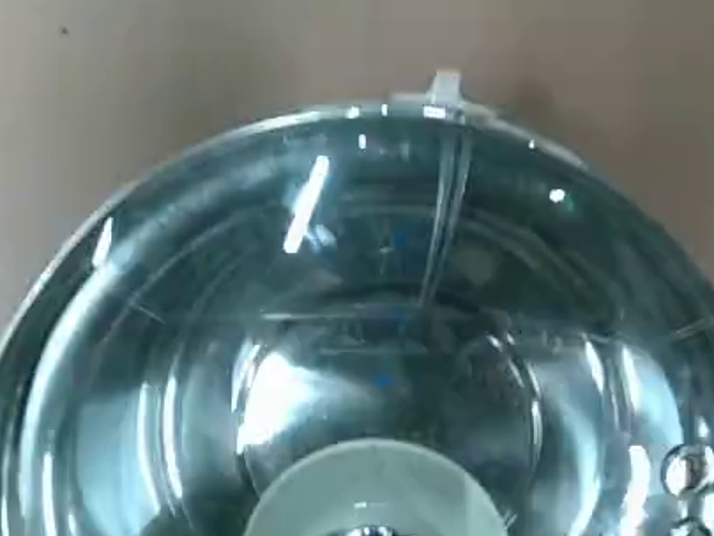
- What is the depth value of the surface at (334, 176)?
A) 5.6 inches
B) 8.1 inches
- B)
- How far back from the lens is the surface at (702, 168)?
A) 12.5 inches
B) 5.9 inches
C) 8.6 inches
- A)
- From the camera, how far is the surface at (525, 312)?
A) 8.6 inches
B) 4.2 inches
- A)
